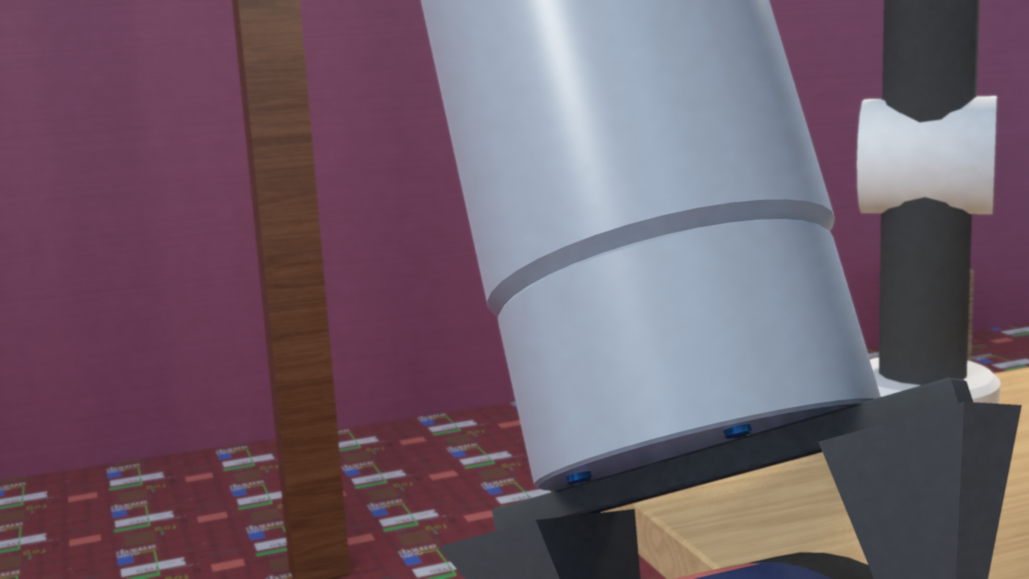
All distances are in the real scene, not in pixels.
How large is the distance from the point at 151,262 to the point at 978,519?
2909 mm

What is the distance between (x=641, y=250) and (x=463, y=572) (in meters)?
0.080

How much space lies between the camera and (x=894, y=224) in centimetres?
69.3

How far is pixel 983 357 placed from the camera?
350.4 centimetres

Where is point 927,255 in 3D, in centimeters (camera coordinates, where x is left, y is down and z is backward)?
(-23.2, -1.9, -68.4)

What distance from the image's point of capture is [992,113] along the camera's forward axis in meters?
0.659

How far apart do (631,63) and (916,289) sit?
51.3cm

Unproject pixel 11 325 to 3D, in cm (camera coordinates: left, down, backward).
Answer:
(119.1, 8.6, -287.9)

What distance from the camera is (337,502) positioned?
229.0 cm

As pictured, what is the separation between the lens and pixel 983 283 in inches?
147.77

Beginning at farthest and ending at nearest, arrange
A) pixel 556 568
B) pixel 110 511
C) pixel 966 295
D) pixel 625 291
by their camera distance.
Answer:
pixel 110 511, pixel 966 295, pixel 556 568, pixel 625 291

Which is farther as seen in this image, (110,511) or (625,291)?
(110,511)

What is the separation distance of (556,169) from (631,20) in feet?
0.102

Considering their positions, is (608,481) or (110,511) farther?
(110,511)

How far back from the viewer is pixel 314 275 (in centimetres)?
219.3

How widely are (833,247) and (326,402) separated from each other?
6.771ft

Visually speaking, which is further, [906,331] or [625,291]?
[906,331]

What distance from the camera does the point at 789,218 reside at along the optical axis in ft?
0.740

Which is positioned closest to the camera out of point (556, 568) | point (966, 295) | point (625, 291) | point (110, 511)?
point (625, 291)

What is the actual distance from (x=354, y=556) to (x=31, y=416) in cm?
101.9

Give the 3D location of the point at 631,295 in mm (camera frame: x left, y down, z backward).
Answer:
(-21, 1, -215)

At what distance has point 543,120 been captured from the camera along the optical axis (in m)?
0.226

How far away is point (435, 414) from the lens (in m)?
3.260
